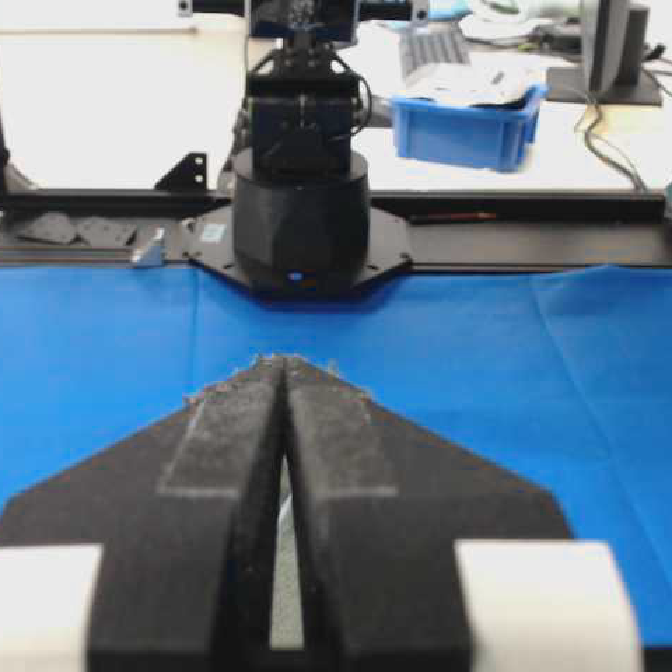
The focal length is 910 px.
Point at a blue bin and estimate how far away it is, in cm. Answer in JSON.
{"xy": [464, 136], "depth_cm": 115.3}
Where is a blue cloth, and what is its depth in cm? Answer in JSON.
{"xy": [594, 381], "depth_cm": 68.5}
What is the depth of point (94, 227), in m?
0.909
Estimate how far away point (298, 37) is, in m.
0.699
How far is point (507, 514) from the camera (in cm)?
8.2
